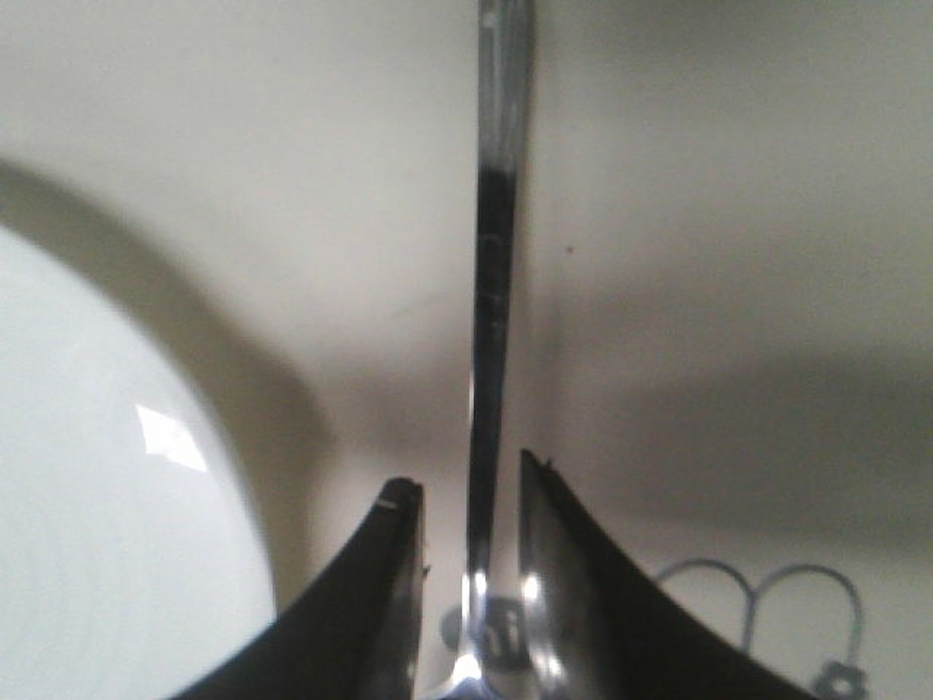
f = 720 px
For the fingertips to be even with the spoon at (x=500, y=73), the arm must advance 2 in.
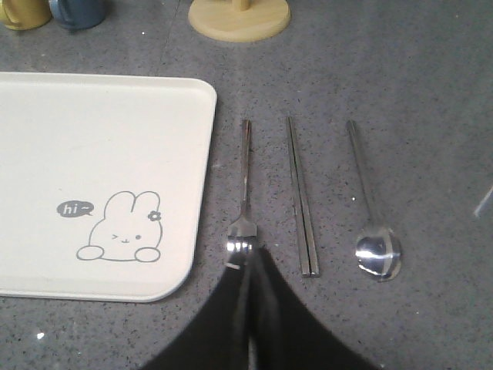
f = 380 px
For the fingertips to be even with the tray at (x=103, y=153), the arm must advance 10 in.
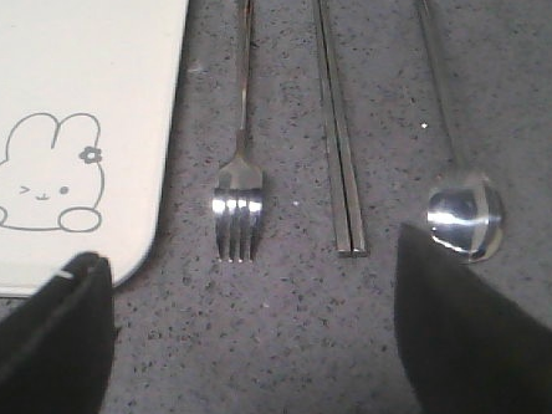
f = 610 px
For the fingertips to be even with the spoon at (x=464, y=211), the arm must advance 7 in.
